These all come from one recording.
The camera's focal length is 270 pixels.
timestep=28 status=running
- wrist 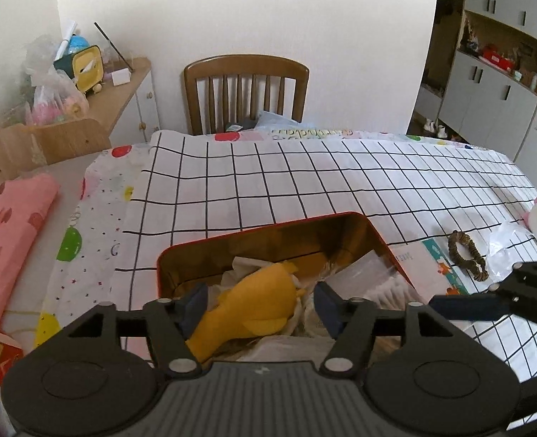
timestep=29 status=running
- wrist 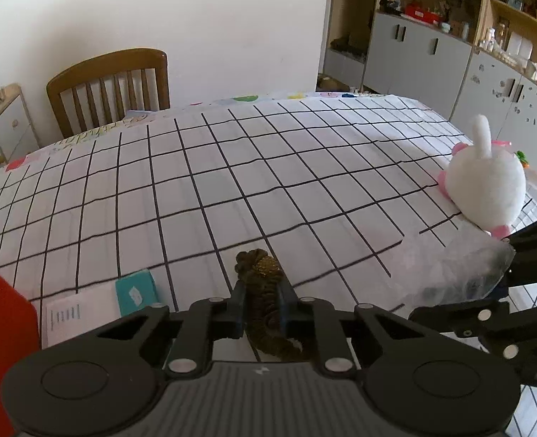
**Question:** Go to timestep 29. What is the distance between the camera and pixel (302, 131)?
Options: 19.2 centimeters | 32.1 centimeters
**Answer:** 32.1 centimeters

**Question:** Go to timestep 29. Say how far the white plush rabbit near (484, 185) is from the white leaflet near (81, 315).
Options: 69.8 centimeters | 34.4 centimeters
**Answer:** 34.4 centimeters

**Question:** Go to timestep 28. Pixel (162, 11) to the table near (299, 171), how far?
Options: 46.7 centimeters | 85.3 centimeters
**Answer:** 85.3 centimeters

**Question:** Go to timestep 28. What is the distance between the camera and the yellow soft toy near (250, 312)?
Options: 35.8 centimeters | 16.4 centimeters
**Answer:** 16.4 centimeters

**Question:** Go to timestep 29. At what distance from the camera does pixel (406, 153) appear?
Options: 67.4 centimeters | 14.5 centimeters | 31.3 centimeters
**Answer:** 31.3 centimeters

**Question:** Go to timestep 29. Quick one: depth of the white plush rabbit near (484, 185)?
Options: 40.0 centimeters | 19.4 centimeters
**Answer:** 19.4 centimeters

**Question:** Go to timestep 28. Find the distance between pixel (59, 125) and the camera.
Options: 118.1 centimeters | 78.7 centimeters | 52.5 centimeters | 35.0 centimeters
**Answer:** 35.0 centimeters

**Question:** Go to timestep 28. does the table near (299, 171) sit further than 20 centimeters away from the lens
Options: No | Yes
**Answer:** Yes

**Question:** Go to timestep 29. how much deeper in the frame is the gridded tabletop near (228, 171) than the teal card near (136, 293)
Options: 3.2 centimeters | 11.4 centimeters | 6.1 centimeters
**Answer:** 11.4 centimeters

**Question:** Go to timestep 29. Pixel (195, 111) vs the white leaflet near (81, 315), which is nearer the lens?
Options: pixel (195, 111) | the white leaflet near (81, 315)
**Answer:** the white leaflet near (81, 315)

